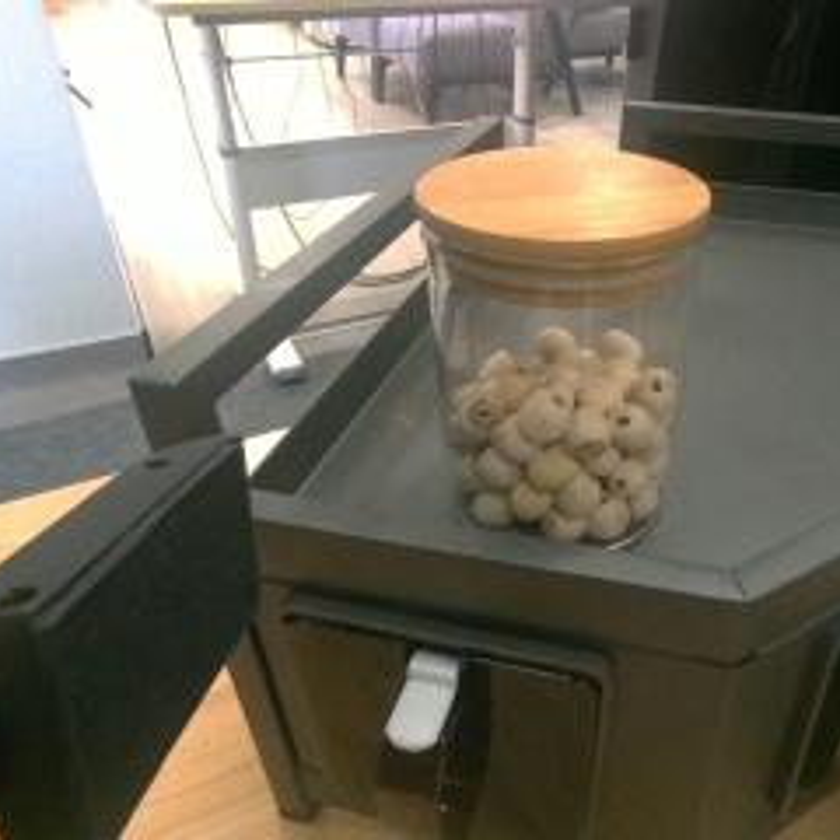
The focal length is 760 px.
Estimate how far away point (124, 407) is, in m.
1.499
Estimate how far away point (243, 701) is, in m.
0.223
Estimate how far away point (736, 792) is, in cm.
20.5
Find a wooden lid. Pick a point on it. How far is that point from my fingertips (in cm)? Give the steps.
Where the fingertips would meet: pixel (600, 463), depth ≈ 11.2 cm
Wooden lid: pixel (540, 204), depth ≈ 16.3 cm
Ahead = object depth − fingertip depth = 16.3 − 11.2 = 5.1 cm
Right of the fingertips ≈ -0.8 cm
Down from the fingertips ≈ -5.3 cm
Straight-line distance = √(ahead² + right² + down²) = √(5.1² + (-0.8)² + (-5.3)²) = 7.4 cm
